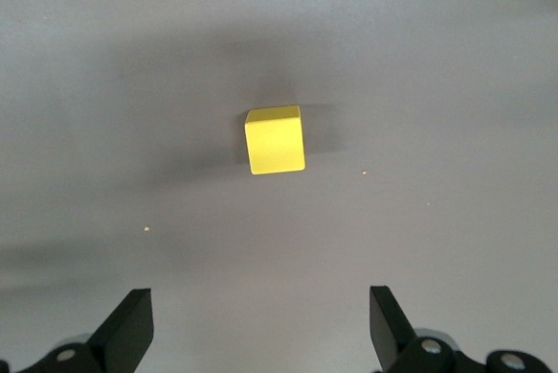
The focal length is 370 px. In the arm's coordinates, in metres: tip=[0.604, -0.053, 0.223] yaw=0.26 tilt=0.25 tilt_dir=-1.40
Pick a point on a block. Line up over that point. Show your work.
Block: at (275, 141)
Spot straight below the gripper: (275, 154)
Gap right in the picture ≈ 0.000 m
Gap up in the picture ≈ 0.012 m
Picture right, in the arm's axes = (cos(yaw), sin(yaw)) = (cos(0.26), sin(0.26)) = (0.966, 0.257)
Picture up, in the arm's axes = (-sin(yaw), cos(yaw)) = (-0.257, 0.966)
Move = gap right * picture right + gap up * picture up = 0.000 * (0.966, 0.257) + 0.012 * (-0.257, 0.966) = (-0.003, 0.012) m
Target = tip + move = (0.604, -0.053) + (-0.003, 0.012) = (0.601, -0.041) m
Distance to move = sqrt((-0.003)^2 + 0.012^2) = 0.012 m
Already lined up (within 0.02 m)? 0.012 < 0.02, so yes
